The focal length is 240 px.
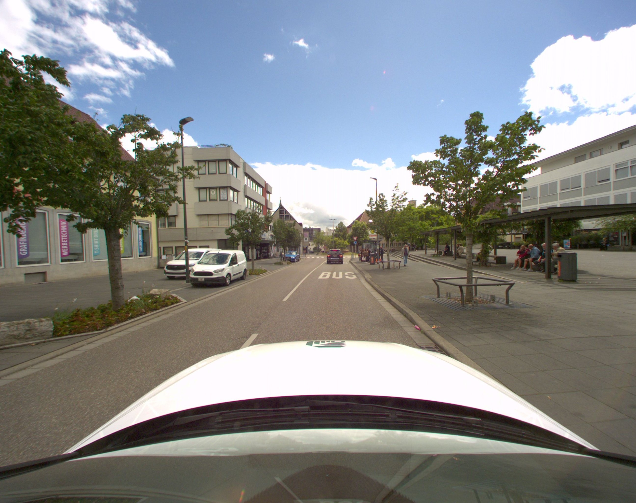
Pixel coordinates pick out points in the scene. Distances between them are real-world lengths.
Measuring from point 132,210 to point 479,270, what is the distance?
1440 cm

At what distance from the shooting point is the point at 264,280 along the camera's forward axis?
43.6 ft

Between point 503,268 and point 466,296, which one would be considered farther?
point 503,268

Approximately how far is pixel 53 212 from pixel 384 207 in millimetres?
19077

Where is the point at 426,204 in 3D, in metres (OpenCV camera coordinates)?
(3.00, -1.29, 6.90)

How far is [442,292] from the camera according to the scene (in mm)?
7735

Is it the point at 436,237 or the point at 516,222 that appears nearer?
the point at 516,222

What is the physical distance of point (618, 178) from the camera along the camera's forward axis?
27.1 m

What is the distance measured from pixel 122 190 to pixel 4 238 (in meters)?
9.87

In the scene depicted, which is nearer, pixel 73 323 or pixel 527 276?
pixel 73 323

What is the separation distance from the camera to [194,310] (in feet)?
21.7

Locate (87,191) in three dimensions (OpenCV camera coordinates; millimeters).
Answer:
(-4964, -1226, 5032)

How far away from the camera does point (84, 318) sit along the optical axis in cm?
518

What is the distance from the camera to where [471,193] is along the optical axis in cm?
623

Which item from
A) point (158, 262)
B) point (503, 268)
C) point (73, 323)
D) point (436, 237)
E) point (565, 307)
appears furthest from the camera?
point (436, 237)

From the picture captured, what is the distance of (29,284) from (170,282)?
658 cm

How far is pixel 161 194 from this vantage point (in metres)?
7.20

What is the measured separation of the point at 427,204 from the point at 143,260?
21.1 m

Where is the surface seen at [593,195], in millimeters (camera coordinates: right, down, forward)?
(33836, -6674, 29704)

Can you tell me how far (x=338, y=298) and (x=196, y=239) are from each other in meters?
26.0

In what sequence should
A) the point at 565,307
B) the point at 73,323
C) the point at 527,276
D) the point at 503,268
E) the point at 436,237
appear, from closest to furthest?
the point at 73,323 < the point at 565,307 < the point at 527,276 < the point at 503,268 < the point at 436,237

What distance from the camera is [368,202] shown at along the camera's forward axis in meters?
17.6

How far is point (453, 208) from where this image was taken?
6.43m
